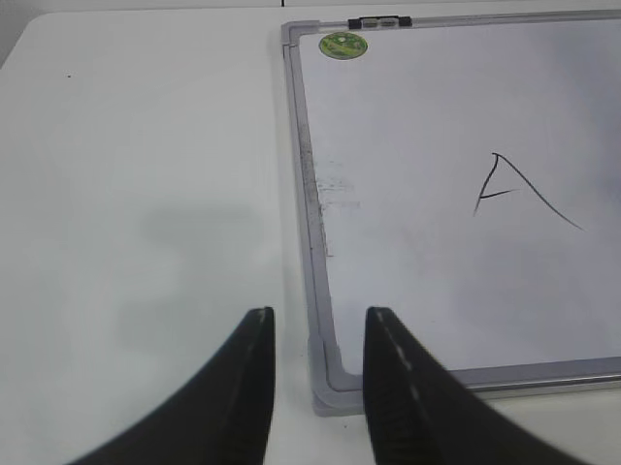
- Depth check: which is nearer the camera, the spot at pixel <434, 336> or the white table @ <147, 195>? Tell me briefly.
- That's the spot at pixel <434, 336>.
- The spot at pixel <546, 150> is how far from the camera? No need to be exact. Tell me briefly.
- Approximately 44 cm.
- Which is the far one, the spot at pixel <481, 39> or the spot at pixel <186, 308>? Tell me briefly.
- Probably the spot at pixel <481, 39>.
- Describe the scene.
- A whiteboard with a grey frame lies on a pale surface, with a green oval item near its top left corner. A few dark strokes are drawn on the board. Two dark gripper fingers reach in from the bottom of the view.
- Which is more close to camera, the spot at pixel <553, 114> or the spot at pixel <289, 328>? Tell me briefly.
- the spot at pixel <289, 328>
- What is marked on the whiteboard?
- Dark lines resembling a letter A
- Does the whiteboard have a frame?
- Yes, it has a grey frame.
